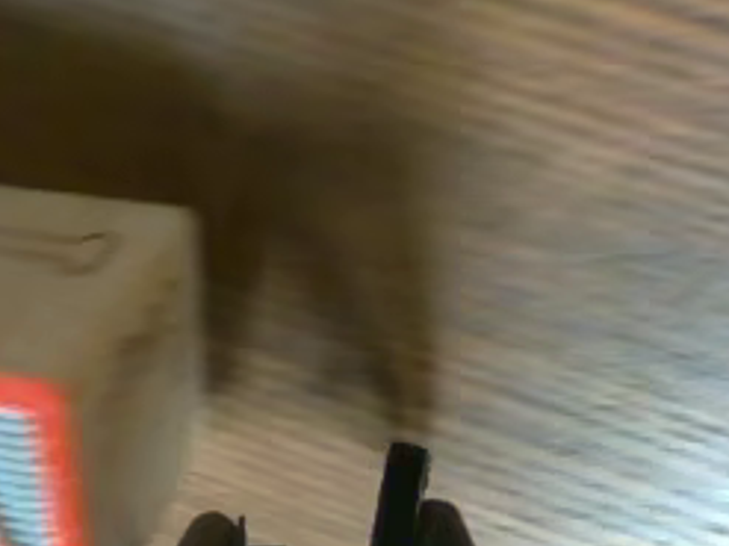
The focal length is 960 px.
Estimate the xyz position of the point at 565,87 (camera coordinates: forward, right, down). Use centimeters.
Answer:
(8.3, 1.7, -1.6)

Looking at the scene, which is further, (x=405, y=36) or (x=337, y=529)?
(x=337, y=529)

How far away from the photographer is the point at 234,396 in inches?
4.17

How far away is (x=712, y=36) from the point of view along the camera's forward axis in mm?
79

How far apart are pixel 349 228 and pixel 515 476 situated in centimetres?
3.3

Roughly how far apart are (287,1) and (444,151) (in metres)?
0.019

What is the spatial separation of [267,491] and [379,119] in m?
0.048

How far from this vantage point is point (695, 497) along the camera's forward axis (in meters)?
0.102

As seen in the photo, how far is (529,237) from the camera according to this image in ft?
0.297

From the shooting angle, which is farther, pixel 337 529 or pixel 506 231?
pixel 337 529

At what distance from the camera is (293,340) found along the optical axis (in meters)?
0.101

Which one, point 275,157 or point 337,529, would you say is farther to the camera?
point 337,529

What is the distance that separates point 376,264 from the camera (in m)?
0.095

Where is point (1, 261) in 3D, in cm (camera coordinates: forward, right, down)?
(8.2, -3.2, -0.1)

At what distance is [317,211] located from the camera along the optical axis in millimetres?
93

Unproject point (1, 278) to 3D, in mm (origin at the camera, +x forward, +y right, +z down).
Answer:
(80, -31, 1)

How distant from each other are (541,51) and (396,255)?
0.024 metres

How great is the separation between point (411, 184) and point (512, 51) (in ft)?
0.050

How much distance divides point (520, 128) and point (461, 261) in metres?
0.015

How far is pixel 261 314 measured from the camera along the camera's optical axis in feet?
0.327

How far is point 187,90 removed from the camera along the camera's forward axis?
88 mm
